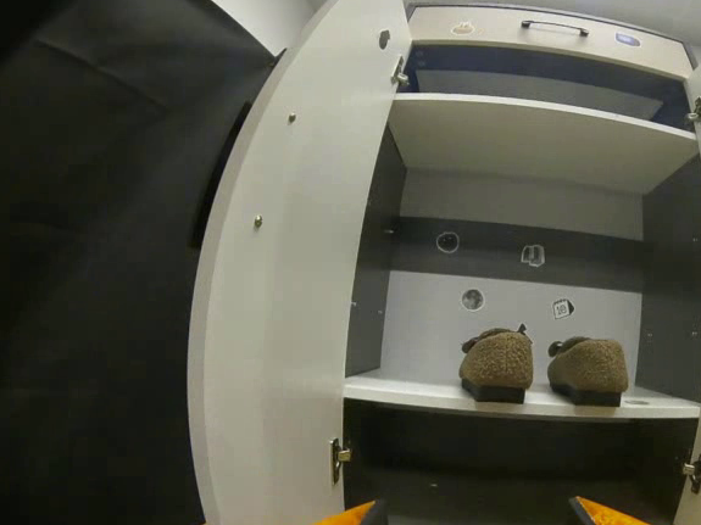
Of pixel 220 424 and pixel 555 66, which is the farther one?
pixel 555 66

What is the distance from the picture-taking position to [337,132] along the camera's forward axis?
1.266 ft

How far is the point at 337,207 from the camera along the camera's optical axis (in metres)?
0.412

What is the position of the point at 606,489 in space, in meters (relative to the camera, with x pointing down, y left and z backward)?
(0.387, -0.362, -0.394)

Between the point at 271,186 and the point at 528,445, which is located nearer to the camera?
the point at 271,186

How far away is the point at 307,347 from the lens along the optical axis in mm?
359

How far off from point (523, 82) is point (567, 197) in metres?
0.276

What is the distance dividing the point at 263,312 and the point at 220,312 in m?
0.054

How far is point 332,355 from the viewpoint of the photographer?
414mm

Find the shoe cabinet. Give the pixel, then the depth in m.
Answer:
(522,257), 0.642 m

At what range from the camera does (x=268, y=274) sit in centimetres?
29.3

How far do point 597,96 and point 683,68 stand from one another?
18.5cm

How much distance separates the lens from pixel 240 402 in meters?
0.247

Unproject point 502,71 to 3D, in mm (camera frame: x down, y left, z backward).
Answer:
(-418, -234, -611)

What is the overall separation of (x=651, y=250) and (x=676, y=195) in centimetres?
13.3

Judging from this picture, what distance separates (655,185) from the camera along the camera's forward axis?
53.9 cm

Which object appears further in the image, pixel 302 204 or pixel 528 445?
pixel 528 445

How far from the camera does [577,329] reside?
1.946 feet
